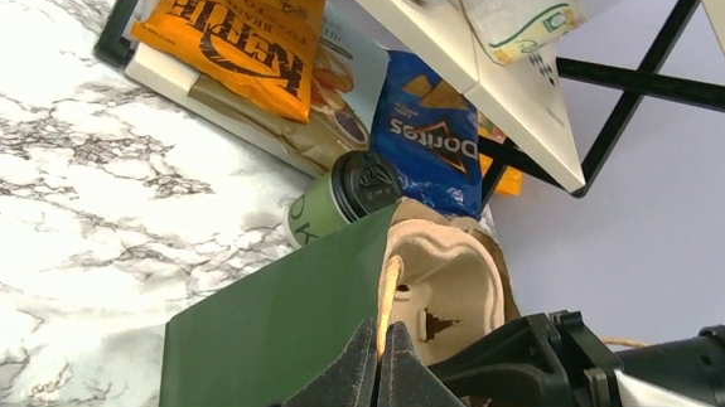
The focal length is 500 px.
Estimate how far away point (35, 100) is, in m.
0.388
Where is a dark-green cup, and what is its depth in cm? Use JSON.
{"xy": [329, 202], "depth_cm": 46.9}
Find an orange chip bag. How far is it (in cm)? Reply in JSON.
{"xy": [231, 32], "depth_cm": 46.5}
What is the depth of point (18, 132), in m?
0.371
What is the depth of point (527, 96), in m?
0.573
